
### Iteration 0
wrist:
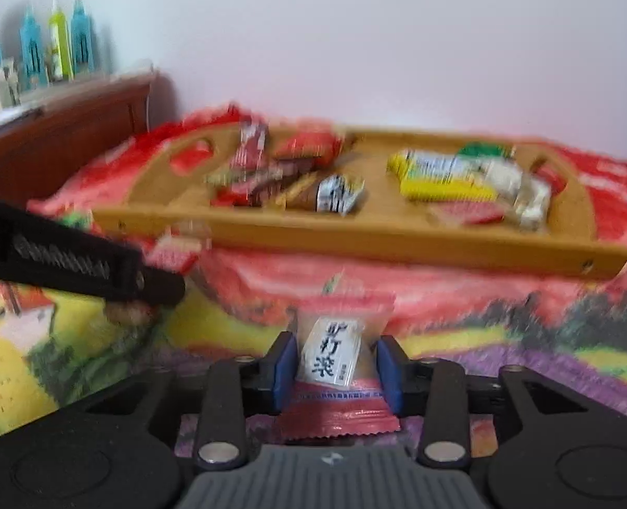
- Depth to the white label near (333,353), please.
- Approx. 0.134 metres

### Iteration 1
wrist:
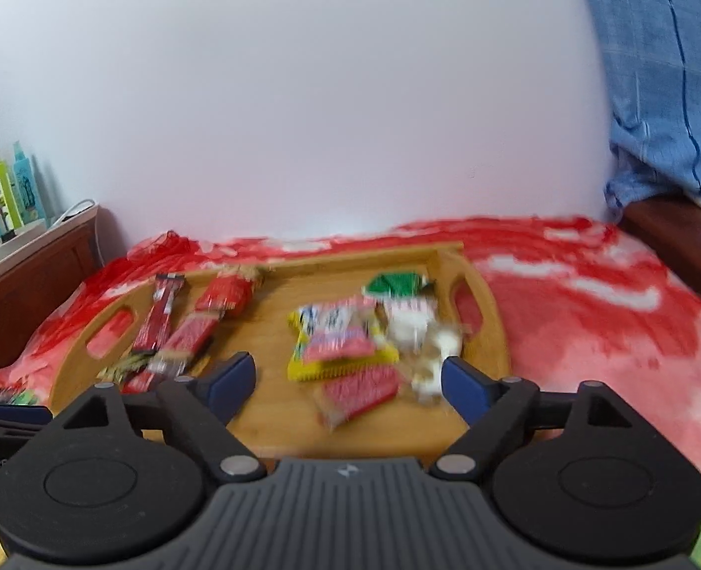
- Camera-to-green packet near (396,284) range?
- Approx. 0.314 metres
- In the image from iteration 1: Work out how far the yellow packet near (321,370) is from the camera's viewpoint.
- Approx. 0.246 metres
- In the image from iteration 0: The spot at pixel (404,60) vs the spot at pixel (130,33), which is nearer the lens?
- The spot at pixel (404,60)
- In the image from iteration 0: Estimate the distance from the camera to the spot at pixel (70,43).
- Approx. 0.597 metres
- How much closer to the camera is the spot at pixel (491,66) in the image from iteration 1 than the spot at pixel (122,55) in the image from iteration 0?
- 0.241 metres
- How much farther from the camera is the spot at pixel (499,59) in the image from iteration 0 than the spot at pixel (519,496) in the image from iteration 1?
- 0.466 metres
